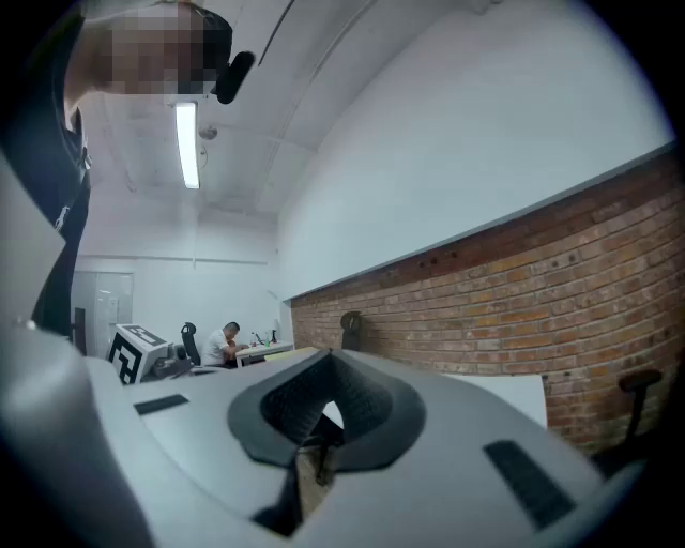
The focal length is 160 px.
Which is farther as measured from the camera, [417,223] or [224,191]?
[224,191]

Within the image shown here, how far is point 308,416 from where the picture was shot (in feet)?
0.26

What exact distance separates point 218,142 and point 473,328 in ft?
9.07

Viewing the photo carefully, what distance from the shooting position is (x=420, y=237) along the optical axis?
744 mm

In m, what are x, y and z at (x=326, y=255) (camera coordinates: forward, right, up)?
(1.431, -0.099, 0.160)

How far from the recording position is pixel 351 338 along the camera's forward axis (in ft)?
3.73

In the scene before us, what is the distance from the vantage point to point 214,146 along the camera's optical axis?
4.344 ft

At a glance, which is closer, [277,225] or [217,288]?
[217,288]

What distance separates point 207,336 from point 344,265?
2.13 meters

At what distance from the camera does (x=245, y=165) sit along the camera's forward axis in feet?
5.66

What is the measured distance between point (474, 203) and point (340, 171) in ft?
3.67

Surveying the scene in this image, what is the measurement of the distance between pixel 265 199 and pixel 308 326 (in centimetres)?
212.4

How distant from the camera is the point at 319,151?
1.65 metres

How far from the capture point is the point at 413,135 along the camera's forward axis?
73.0 centimetres

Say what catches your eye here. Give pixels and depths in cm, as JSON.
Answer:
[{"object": "distant desk", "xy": [263, 350], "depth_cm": 176.4}]

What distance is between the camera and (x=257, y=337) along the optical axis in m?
2.16

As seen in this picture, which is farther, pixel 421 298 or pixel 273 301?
pixel 273 301

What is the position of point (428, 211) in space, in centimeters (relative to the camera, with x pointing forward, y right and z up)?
(70.3, 44.1, 30.2)
